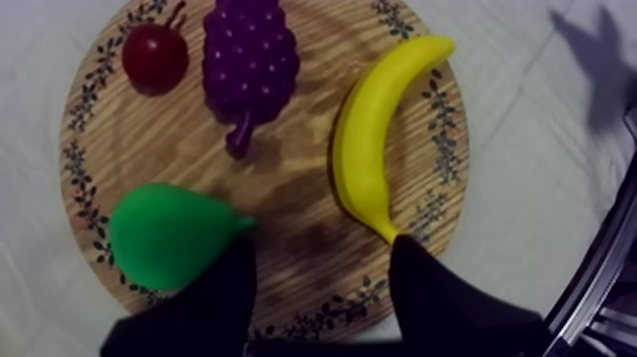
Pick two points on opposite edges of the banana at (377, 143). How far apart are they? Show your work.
Physical size ≈ 13.4 cm
Edge pixels: (356, 220), (407, 40)
Apparent size = √((407 − 356)² + (220 − 40)²) = 187 px
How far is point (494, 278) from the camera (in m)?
0.273
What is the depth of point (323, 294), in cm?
26.3
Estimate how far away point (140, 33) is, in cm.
22.8
